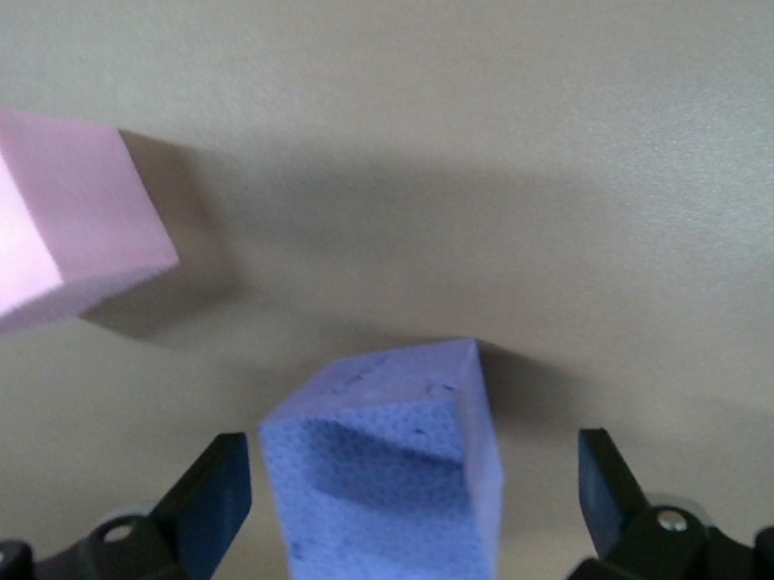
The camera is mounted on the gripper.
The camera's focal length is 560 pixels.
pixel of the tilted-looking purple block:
(384,464)
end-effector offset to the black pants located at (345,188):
Not in frame.
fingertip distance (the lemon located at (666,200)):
Not in view.
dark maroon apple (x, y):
No dark maroon apple in view.
